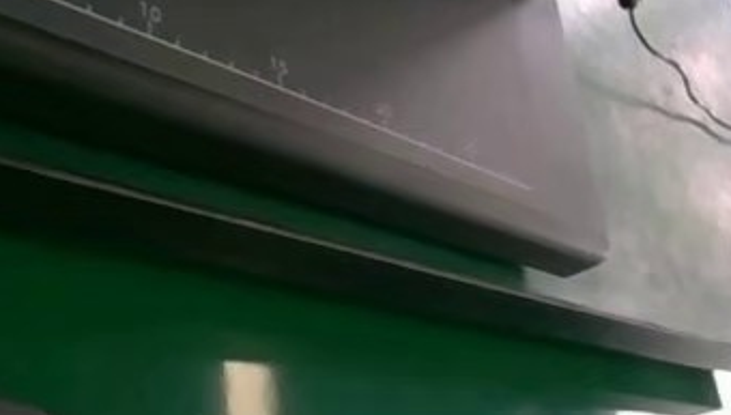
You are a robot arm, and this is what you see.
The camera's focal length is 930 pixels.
Depth-wise, which is further back, point (353,360) or point (33,280)? Answer in a sentence.
Between point (353,360) and point (33,280), the greater distance from the camera belongs to point (353,360).
Work out whether point (409,254) or point (211,41) is the more distant one. Answer in a sentence.
Between point (409,254) and point (211,41), the object deeper in the scene is point (409,254).
From the camera's point of view, which is nearer: point (400,250) or point (97,52)? Answer in a sentence.
For point (400,250) versus point (97,52), closer to the camera is point (97,52).
Let me know the depth of point (297,379). A rough figure will do. Answer in a sentence.
Judging by eye, point (297,379) is 0.40 meters from the camera.
Calculate the distance from point (211,41) to point (97,52). A rough figure will do. Answer in a sentence.
The actual distance between point (211,41) and point (97,52) is close to 0.04 meters.
